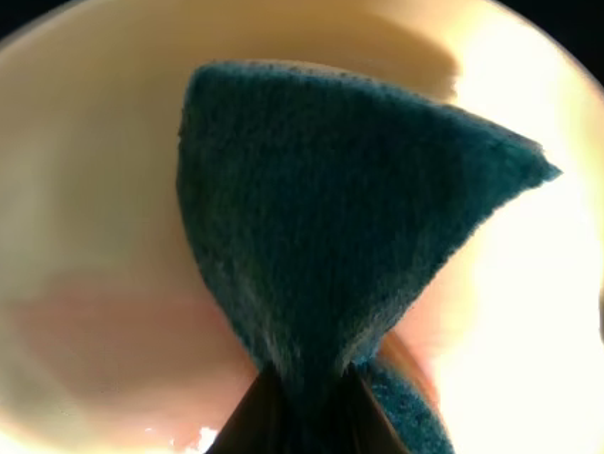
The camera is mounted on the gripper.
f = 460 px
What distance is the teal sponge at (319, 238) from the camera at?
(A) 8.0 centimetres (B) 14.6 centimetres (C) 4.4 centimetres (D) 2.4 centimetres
(A) 8.0 centimetres
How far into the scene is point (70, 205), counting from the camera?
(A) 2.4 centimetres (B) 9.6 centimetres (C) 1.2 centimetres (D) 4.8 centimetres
(B) 9.6 centimetres
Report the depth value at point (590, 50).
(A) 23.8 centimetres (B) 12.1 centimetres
(B) 12.1 centimetres
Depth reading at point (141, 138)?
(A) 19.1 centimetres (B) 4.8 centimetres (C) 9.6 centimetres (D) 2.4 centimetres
(C) 9.6 centimetres
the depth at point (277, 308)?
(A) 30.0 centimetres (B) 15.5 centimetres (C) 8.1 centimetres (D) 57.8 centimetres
(C) 8.1 centimetres
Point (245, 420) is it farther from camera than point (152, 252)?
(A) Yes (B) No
(B) No
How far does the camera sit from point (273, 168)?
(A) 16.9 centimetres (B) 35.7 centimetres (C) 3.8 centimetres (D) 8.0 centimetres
(D) 8.0 centimetres
